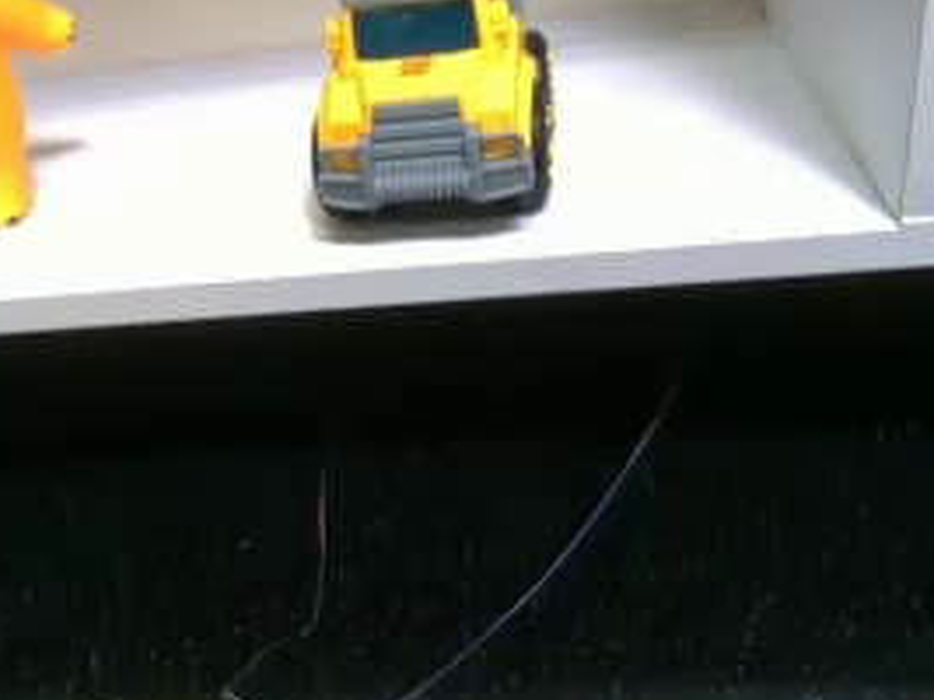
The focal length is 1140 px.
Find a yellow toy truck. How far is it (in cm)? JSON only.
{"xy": [435, 120], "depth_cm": 28.4}
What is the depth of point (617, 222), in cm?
29.9
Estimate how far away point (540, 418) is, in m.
0.385
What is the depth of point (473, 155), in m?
0.286
